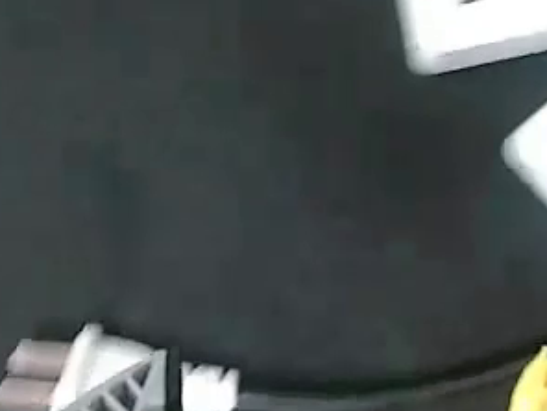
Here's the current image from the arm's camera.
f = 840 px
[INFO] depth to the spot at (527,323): 181mm
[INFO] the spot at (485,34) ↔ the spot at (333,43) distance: 37mm
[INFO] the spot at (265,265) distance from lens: 189mm
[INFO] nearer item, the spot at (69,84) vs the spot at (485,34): The spot at (485,34)
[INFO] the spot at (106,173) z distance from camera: 194mm
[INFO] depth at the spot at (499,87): 182mm
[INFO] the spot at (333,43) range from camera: 186mm
